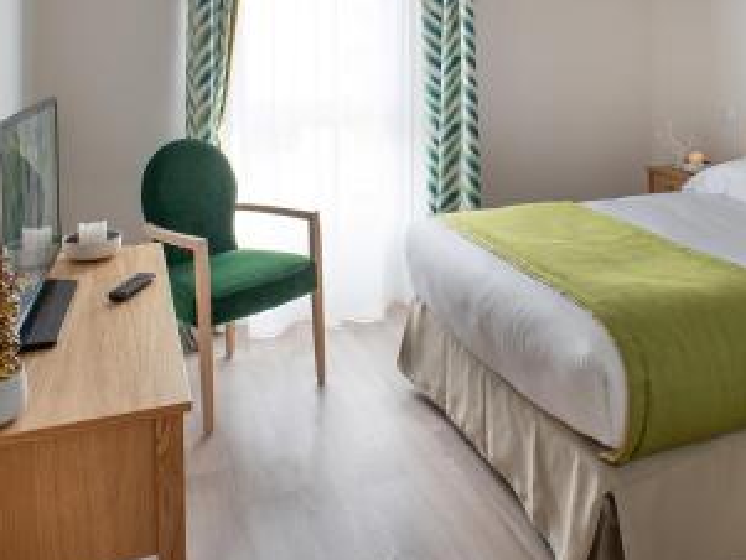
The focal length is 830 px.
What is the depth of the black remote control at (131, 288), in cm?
242.6
